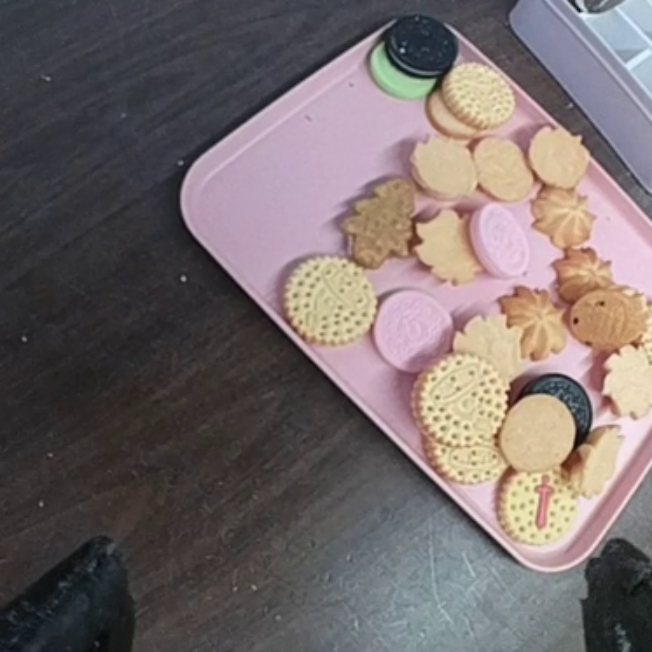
- If the robot picked up the pink tray at column 270, row 194, which way would it have to carry it in the image to reach the round golden cookie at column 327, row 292, down or up?
- Down
- Is the round golden cookie less than 2 cm in width?
- No
